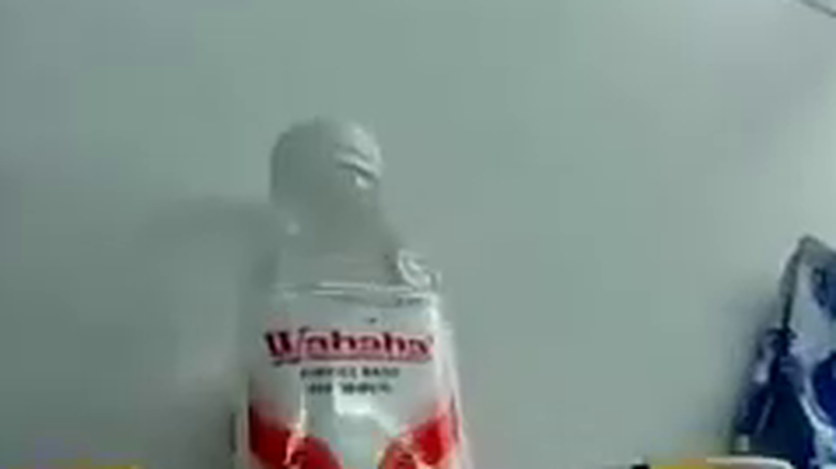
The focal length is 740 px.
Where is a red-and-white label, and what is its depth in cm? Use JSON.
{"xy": [351, 383], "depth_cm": 14.7}
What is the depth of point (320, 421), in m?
0.141
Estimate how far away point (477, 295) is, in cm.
24.1
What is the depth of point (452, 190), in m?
0.265
